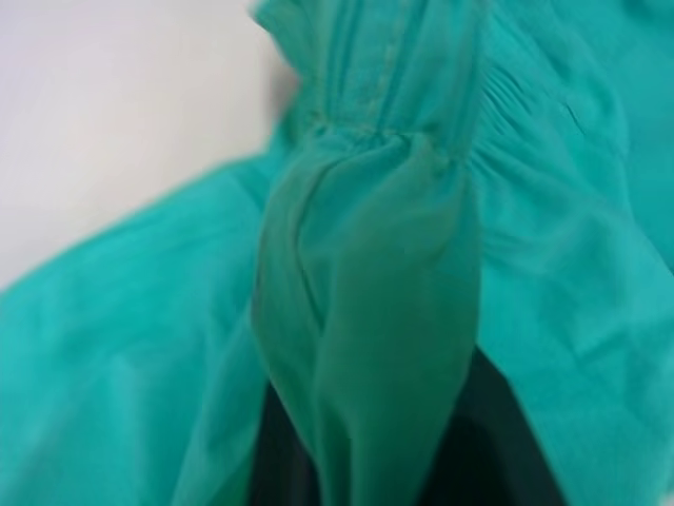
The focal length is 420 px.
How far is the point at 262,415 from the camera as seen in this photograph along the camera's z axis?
0.063m

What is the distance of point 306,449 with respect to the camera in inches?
2.33

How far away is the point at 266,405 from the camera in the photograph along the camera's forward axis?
0.207ft

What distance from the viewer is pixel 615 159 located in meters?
0.141

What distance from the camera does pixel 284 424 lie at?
6.1 cm

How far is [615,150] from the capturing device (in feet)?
0.470
